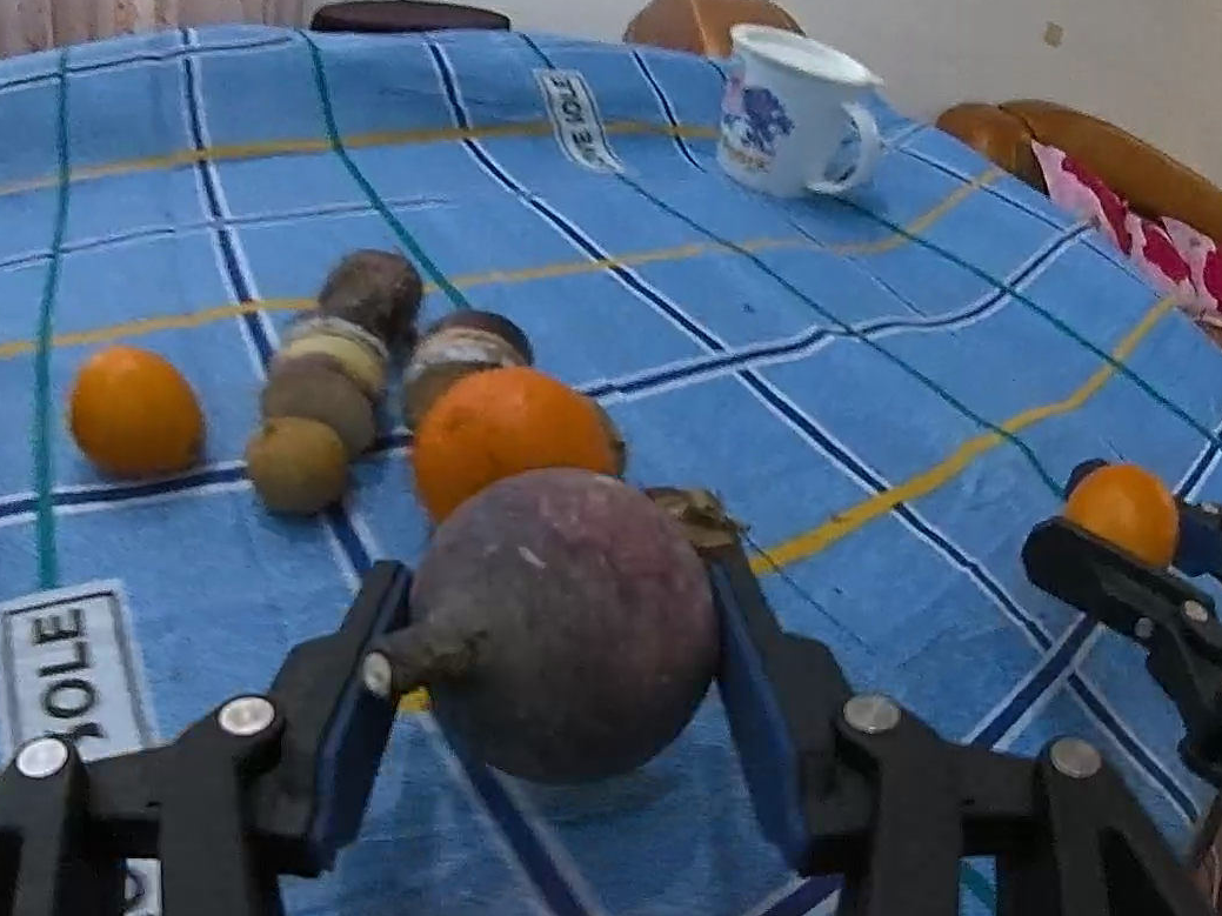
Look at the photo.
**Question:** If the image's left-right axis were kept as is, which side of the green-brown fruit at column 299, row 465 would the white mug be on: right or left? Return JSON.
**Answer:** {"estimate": "right"}

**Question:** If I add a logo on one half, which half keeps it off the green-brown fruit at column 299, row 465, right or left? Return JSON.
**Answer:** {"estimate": "right"}

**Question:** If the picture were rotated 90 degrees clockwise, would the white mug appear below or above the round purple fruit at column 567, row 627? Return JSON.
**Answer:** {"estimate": "below"}

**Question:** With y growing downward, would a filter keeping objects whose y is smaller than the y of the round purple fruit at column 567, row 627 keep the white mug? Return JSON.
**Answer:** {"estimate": "yes"}

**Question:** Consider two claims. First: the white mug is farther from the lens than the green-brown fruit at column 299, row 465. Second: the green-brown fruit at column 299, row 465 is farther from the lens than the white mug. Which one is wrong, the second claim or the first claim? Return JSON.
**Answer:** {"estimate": "the second claim"}

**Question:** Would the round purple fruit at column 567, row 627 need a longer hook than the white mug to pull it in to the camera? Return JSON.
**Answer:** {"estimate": "no"}

